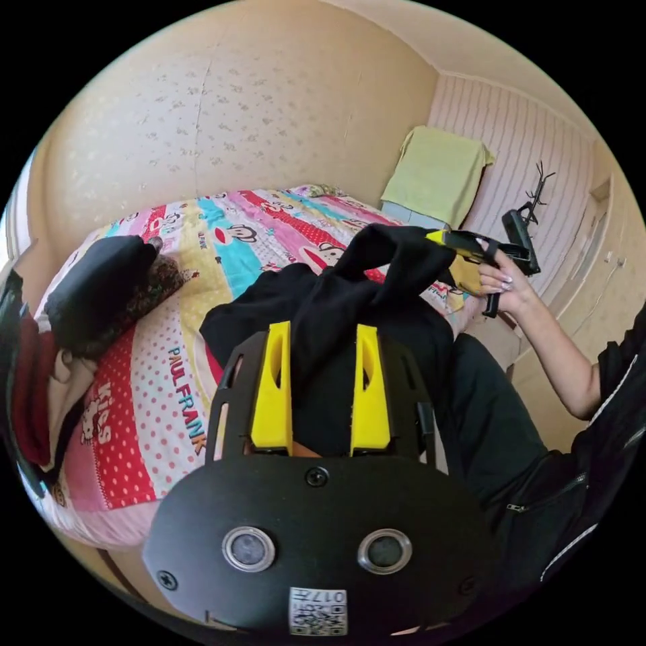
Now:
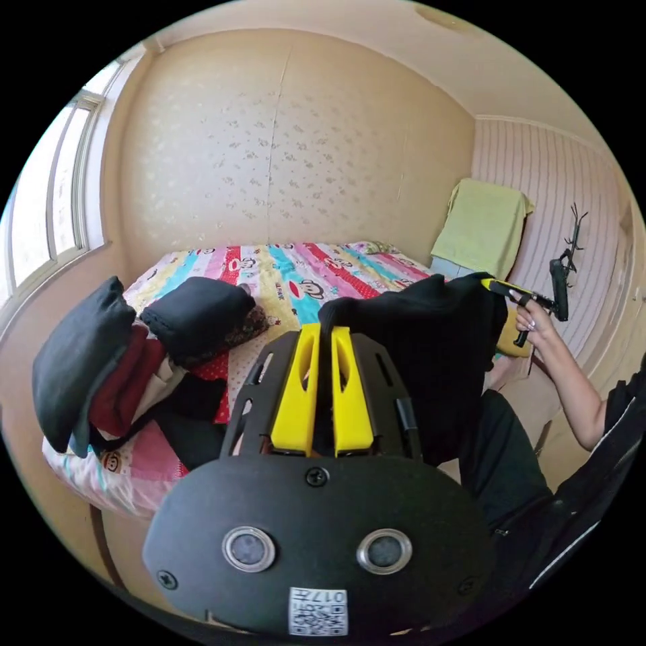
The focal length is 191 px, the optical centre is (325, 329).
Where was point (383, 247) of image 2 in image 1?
[328, 190]
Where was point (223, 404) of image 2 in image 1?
[127, 395]
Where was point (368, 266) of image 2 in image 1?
[311, 208]
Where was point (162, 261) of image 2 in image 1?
[85, 243]
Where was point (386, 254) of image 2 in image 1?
[332, 197]
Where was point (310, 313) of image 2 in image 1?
[239, 260]
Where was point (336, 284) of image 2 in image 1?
[273, 225]
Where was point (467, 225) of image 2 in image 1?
[421, 170]
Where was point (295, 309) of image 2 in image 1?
[220, 256]
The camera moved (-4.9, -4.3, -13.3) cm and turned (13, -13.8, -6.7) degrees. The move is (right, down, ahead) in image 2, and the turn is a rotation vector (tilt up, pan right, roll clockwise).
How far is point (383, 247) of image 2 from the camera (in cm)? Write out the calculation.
Match in image 1: (328, 190)
Lens distortion: too large to triangulate
Estimated depth: about 174.0 cm
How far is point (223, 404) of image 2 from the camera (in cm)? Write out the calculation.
Match in image 1: (127, 395)
Lens distortion: too large to triangulate
Estimated depth: about 37.2 cm
